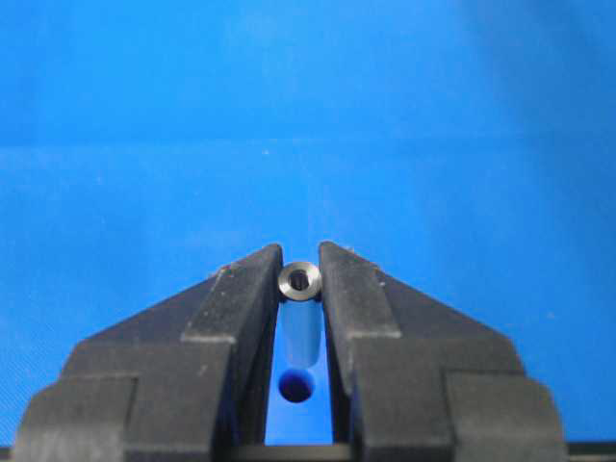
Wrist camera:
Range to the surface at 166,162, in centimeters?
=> 34.0 centimeters, roughly.
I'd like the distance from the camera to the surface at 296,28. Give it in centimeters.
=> Depth: 41.1 centimeters.
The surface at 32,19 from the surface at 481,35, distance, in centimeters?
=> Looks like 29.4 centimeters.
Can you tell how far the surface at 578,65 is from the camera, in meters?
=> Looks like 0.406 meters.
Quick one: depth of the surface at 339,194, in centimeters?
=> Close to 33.4 centimeters.
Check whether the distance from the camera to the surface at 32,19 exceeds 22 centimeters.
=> yes
